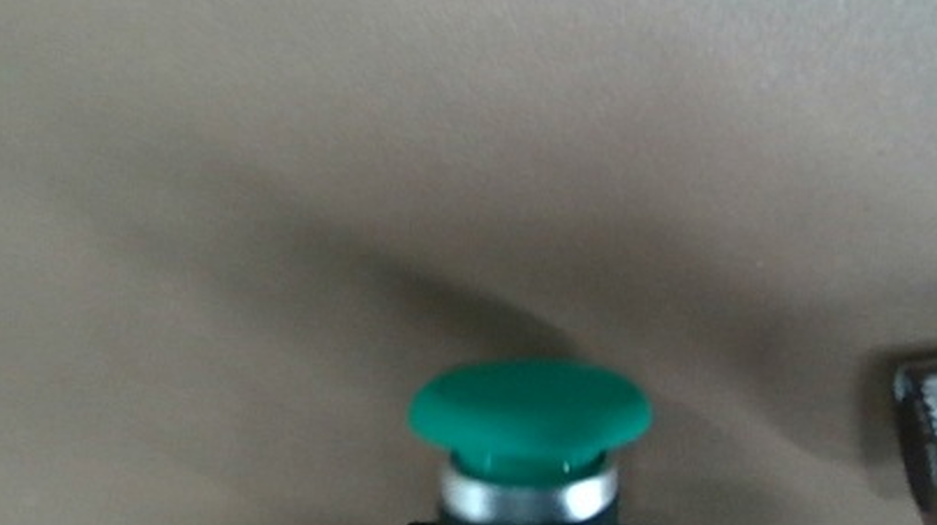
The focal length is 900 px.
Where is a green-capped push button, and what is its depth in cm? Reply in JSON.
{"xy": [535, 422], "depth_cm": 13.4}
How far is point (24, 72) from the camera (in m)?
0.15
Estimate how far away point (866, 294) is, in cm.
15.5
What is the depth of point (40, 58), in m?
0.15
